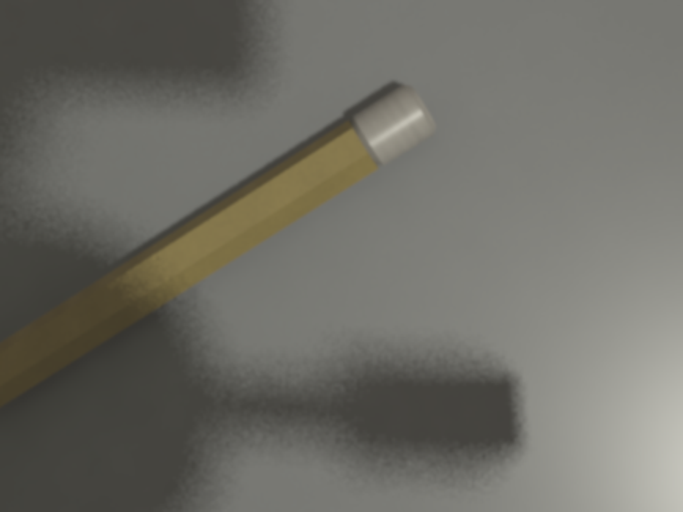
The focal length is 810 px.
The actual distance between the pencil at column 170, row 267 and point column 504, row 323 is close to 0.06 m.
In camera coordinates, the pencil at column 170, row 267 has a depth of 0.14 m.
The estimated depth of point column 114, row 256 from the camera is 0.15 m.
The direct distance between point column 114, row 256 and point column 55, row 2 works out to 0.05 m.
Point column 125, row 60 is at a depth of 0.15 m.
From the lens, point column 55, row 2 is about 0.15 m away.
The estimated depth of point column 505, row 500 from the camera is 0.14 m.
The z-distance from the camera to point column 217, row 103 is 0.15 m.
